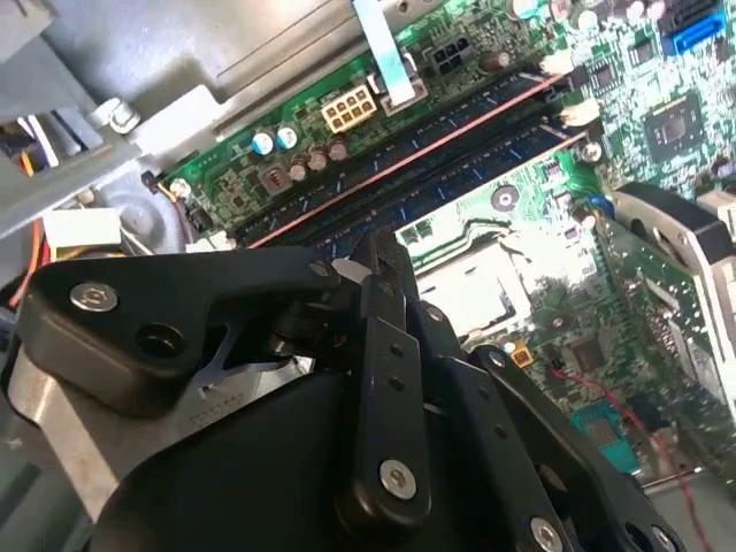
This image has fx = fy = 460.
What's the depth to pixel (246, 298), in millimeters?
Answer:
90 mm.
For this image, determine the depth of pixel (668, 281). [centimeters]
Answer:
15.6 cm.
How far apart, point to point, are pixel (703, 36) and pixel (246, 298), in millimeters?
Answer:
187 mm.
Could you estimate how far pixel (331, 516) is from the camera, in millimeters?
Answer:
61 mm.
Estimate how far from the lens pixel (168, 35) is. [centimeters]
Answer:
17.9 cm.
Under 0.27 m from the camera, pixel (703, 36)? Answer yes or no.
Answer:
Yes.
